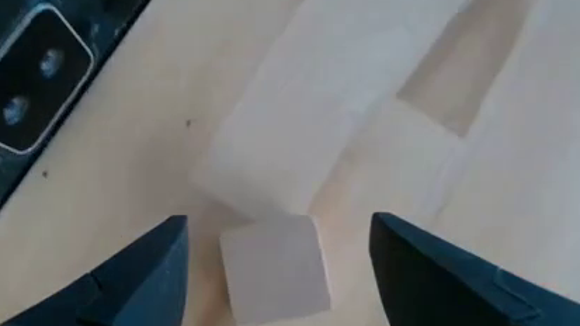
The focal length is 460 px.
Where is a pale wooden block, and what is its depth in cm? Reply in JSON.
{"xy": [278, 285], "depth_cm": 14.5}
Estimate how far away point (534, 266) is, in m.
0.172
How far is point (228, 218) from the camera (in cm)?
17.1
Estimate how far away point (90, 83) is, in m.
0.178
